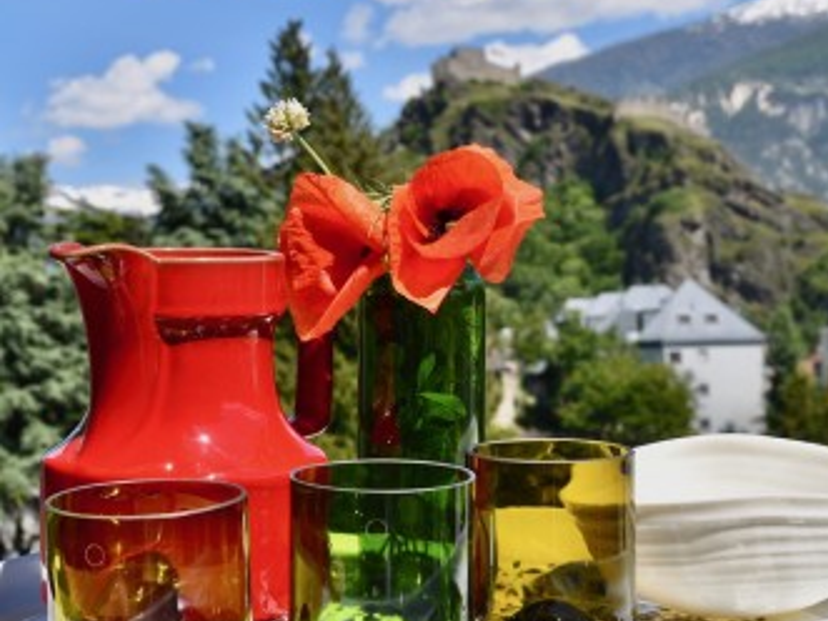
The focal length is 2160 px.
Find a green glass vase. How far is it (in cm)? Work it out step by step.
Location: (421, 374)
Edges: (414, 456), (469, 269)
Size in the image = √((469 - 414)² + (456 - 269)²) = 195 px
Physical size ≈ 9.2 cm
Distance from the camera = focal length · physical size / size in the image = 2160 · 9.2 / 195 = 101.9 cm
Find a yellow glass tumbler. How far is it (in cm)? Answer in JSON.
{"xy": [554, 554], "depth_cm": 93.5}
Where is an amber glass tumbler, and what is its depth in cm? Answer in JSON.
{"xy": [148, 594], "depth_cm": 87.2}
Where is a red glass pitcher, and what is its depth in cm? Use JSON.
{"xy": [196, 389], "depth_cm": 98.6}
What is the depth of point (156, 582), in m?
0.873
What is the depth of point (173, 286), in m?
0.980
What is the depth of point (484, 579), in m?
0.946
